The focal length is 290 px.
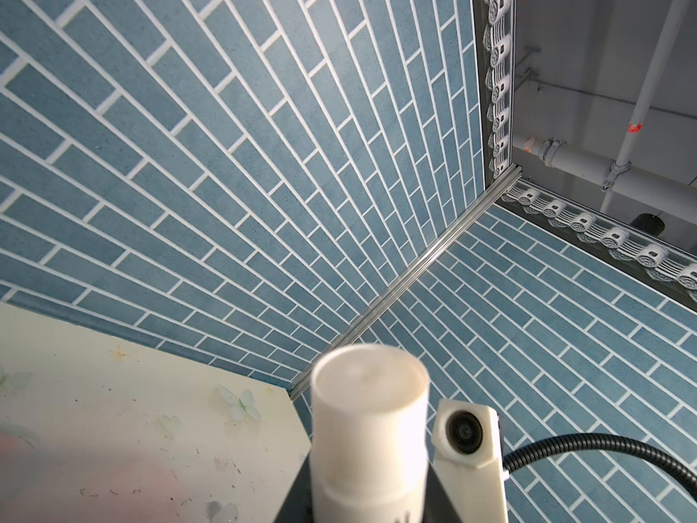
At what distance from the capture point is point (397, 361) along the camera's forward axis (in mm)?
62

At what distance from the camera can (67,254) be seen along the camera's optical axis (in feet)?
1.430

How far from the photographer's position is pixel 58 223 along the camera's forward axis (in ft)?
1.358

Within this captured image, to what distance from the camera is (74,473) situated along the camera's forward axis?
0.315 metres

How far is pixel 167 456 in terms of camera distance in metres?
0.410

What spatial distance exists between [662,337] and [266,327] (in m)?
0.858

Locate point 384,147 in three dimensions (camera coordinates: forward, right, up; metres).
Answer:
(0.621, 0.075, 0.217)

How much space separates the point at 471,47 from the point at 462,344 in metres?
0.618

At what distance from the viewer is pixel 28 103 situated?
352 mm

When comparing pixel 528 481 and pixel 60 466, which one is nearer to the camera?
pixel 60 466

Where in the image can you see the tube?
(368,430)

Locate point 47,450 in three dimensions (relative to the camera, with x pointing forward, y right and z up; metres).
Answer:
(0.313, -0.321, -0.188)

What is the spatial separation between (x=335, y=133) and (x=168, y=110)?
25.4 cm

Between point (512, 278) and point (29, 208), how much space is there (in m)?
0.915

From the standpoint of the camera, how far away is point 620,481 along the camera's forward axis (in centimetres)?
49.0

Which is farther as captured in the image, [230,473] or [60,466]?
[230,473]

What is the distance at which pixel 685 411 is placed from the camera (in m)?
0.495

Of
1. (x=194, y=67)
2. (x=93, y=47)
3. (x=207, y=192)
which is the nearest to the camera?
(x=93, y=47)
